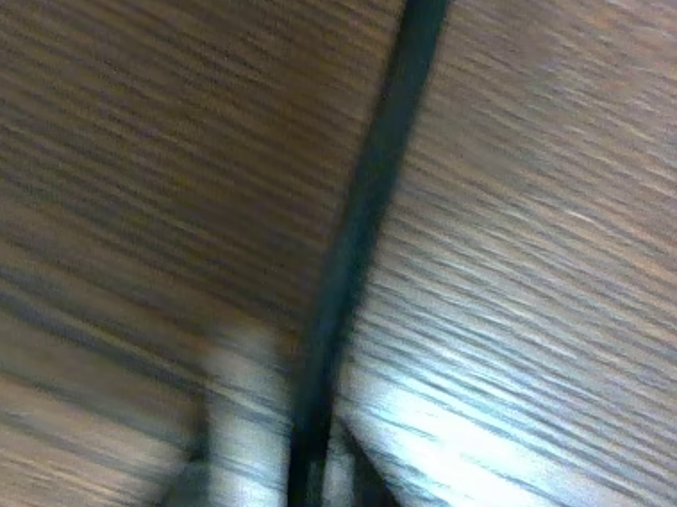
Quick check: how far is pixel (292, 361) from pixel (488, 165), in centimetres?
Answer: I get 4.6 centimetres.
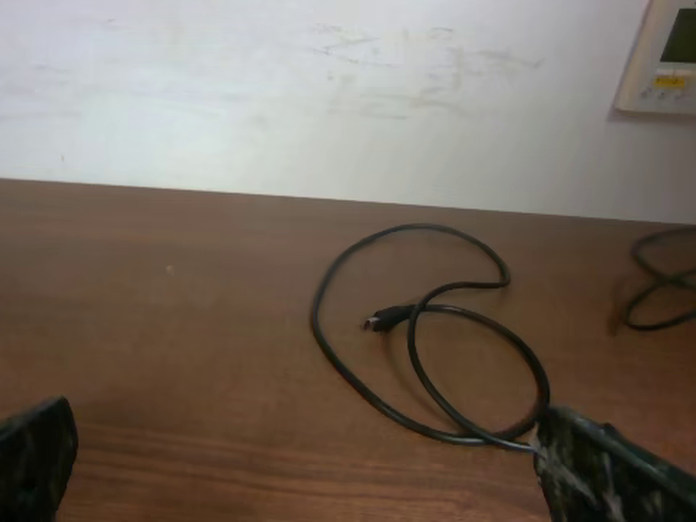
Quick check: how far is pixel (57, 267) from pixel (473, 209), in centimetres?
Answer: I get 49.9 centimetres.
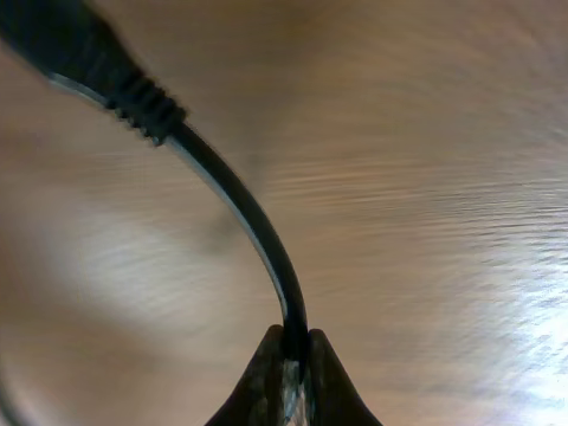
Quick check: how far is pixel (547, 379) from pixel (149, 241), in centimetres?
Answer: I get 16.3 centimetres.
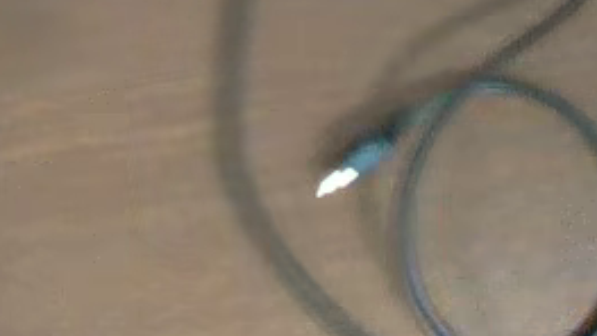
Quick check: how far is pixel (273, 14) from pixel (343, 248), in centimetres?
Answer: I get 12.1 centimetres.
